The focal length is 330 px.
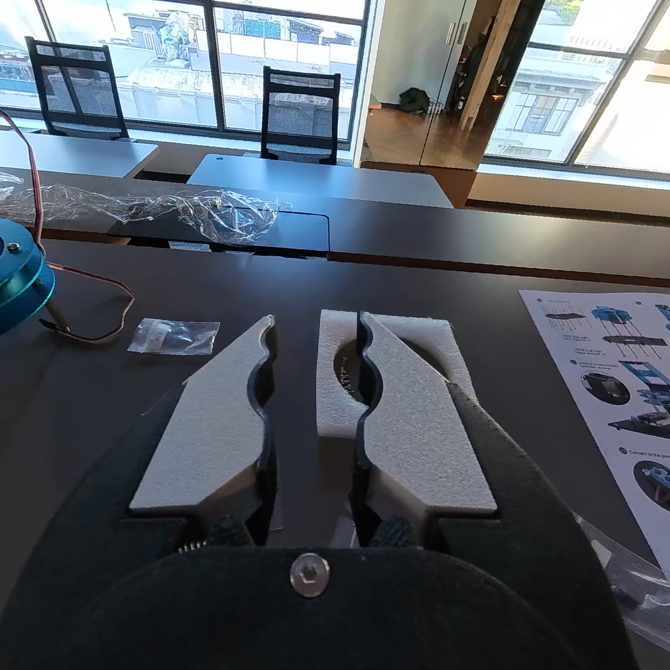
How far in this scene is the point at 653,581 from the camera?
181 millimetres

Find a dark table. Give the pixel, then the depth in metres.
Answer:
(225, 285), 0.323 metres

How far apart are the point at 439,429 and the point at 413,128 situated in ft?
10.398

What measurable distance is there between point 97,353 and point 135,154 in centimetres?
179.4

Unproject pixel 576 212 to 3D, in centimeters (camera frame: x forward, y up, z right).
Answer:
(351.6, 122.9, 244.0)

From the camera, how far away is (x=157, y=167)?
288.7 centimetres

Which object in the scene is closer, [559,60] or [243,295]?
[243,295]

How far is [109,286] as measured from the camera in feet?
0.986

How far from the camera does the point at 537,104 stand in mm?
3061

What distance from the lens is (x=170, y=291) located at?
0.307 m

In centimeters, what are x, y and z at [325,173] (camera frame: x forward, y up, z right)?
(172.0, 82.7, -5.9)

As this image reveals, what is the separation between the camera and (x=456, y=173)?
2.738 m

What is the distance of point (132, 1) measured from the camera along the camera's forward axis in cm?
243.7

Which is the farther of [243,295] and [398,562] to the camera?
[243,295]

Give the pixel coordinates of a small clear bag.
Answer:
(175, 336)

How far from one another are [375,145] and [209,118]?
1.558m

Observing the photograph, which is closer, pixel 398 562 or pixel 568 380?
pixel 398 562

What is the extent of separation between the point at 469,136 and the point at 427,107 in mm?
471

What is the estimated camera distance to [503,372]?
0.284m

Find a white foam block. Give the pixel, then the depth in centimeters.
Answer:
(333,416), 21.7 centimeters
